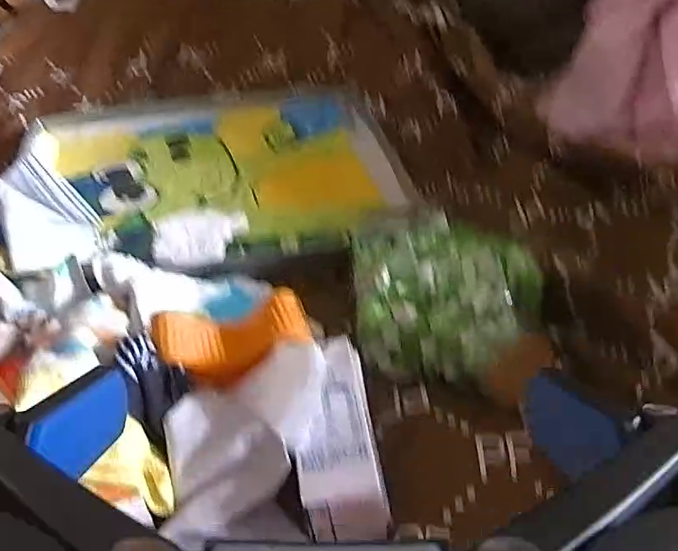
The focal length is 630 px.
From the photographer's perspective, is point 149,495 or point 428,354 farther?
point 428,354

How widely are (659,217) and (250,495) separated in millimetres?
338

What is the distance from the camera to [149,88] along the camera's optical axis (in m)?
0.684

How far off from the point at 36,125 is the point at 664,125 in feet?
2.055

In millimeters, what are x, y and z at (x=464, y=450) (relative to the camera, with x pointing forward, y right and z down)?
(343, 71, 100)

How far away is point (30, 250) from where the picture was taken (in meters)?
0.444

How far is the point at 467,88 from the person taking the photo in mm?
684

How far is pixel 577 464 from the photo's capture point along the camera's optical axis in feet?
0.348

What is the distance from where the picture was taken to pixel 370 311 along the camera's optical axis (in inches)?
15.67

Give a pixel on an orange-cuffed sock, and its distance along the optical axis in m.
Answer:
[228, 334], 0.388 m

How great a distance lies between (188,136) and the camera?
2.161 ft

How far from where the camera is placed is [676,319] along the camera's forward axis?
344 millimetres

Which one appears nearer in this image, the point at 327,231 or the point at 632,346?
the point at 632,346

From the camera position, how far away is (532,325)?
0.366m

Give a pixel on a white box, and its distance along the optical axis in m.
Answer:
(345, 435), 0.318 m

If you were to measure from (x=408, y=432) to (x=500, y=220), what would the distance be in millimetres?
241

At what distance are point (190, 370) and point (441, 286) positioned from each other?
167 mm

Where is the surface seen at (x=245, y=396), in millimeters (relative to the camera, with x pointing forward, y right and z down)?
(348, -53, 69)

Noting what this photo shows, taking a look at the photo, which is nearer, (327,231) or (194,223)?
(194,223)
